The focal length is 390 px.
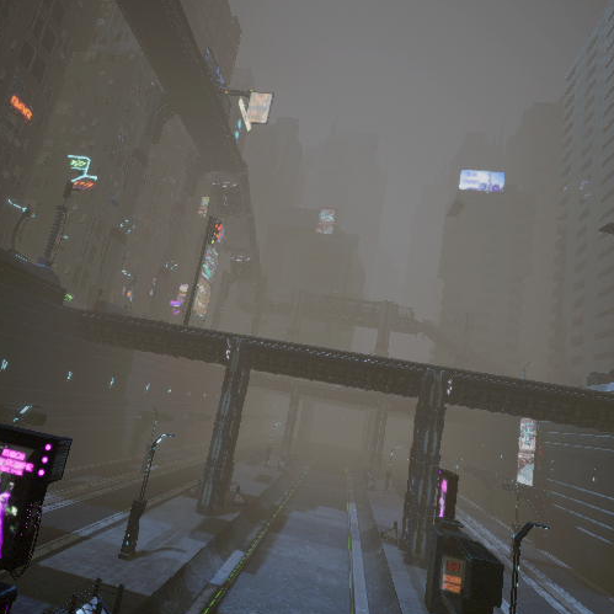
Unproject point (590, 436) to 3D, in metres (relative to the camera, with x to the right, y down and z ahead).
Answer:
(21.43, 9.97, 30.42)

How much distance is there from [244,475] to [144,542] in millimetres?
22611

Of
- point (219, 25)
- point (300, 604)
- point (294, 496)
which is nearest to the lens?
point (300, 604)

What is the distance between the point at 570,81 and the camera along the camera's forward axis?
8131cm

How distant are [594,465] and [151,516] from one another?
31.5 m

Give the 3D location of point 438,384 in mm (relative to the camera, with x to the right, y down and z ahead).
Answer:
(9081, 5517, 27581)

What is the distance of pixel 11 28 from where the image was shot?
33523 mm

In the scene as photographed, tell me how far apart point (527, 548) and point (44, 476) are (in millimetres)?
38272

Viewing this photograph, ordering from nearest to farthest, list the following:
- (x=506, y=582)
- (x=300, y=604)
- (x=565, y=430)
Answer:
(x=300, y=604) → (x=506, y=582) → (x=565, y=430)

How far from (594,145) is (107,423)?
80.8 meters

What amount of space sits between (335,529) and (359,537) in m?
3.77

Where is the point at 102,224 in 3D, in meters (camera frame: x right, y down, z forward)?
(-23.83, -9.39, 45.33)

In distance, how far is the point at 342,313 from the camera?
76.0 m

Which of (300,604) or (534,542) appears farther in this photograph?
(534,542)

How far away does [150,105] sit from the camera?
43.1 meters

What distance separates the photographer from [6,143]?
106ft

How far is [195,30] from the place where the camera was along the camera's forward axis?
62.7 meters

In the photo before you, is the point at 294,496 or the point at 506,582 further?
the point at 294,496

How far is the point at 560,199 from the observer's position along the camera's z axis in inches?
2994

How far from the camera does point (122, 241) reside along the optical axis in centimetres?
4041

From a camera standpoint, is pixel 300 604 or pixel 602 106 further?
pixel 602 106

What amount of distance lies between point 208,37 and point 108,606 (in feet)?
249

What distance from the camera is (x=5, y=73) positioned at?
3230 cm
